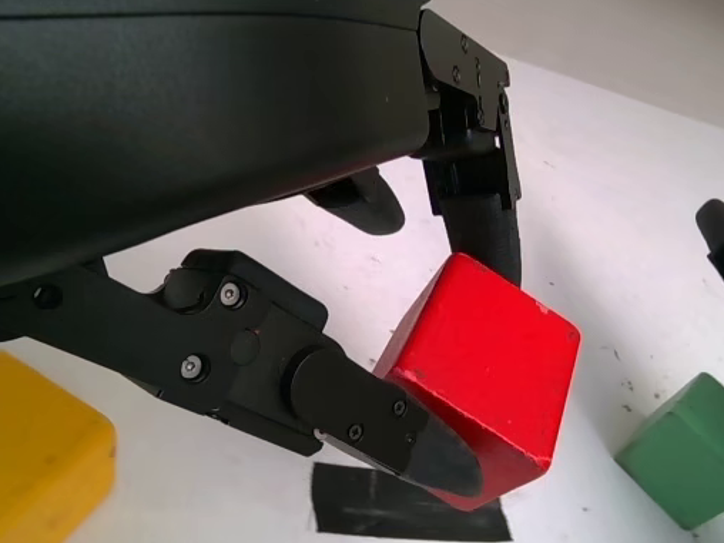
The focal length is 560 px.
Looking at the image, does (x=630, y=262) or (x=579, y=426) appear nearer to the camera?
(x=579, y=426)

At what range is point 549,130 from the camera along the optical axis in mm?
517

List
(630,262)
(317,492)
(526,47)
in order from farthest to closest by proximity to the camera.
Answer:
(526,47) > (630,262) > (317,492)

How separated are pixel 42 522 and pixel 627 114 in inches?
25.46

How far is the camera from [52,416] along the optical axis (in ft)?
0.516

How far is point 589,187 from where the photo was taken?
18.25 inches

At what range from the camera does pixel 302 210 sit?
1.091 ft

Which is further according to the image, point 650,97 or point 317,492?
point 650,97

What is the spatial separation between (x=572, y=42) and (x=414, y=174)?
0.326 metres

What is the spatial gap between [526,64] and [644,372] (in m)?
0.404

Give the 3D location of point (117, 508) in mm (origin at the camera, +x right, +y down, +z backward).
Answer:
(-83, 81, -193)

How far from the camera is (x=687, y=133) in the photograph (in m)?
0.634

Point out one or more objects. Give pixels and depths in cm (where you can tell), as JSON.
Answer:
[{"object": "block", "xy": [489, 376]}, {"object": "tape strip", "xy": [411, 505], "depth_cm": 22.7}]

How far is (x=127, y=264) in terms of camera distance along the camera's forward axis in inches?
10.41

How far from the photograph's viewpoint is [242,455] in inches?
8.61

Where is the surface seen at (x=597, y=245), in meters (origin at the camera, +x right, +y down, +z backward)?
(0.174, -0.019, -0.405)

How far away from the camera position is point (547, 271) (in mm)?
366

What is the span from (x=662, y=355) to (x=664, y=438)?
106 mm
